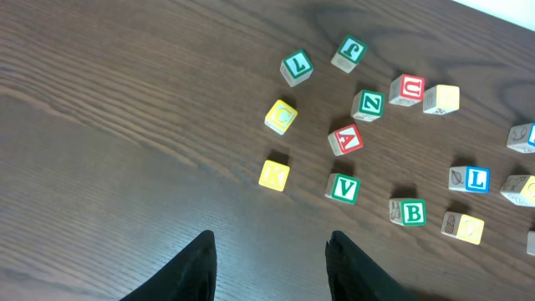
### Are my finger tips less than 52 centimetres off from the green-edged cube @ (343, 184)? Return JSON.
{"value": true}

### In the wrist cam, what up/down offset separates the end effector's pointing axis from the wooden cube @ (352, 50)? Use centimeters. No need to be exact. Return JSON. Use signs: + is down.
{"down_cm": -4}

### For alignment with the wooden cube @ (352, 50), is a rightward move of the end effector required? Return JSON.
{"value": true}

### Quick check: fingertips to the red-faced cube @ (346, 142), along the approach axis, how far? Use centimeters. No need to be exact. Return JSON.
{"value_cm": 23}

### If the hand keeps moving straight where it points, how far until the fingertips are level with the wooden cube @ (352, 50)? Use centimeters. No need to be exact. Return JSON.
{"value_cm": 29}

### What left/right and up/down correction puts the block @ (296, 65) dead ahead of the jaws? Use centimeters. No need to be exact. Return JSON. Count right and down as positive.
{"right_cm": 3, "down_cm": -2}

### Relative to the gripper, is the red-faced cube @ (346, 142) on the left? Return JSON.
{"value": false}

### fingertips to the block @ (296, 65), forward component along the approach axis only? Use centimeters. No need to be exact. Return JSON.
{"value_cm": 28}

